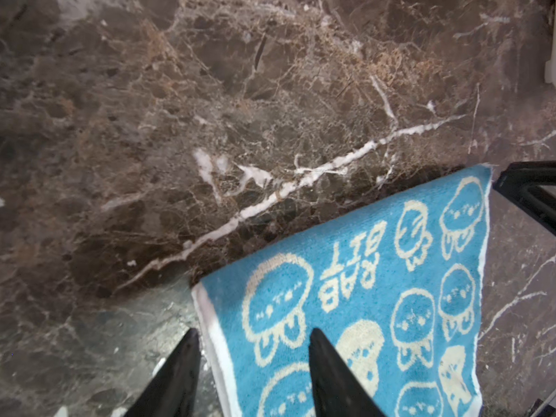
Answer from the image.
From where this photo was taken, how far away is the spot at pixel column 204, row 324? Round it.

11 centimetres.

distance camera the spot at pixel column 235, row 334
Round it.

11 centimetres.

is the spot at pixel column 298, row 39 nearer to camera compared to the spot at pixel column 49, row 109

Nope.

How far is the spot at pixel column 235, row 334 from the spot at pixel column 49, row 109? Round it.

12 centimetres.

Which one is more distant from the lens: the spot at pixel column 178, row 299 or the spot at pixel column 356, row 324?

The spot at pixel column 356, row 324.

What is the distance between the camera and the spot at pixel column 248, row 176? Round it.

13 centimetres.

how far away is the spot at pixel column 248, row 176 from the spot at pixel column 298, row 39
Round it.

8 centimetres.

Estimate the distance that separates the spot at pixel column 204, row 324 and the spot at pixel column 356, row 324. Round it.

11 centimetres.

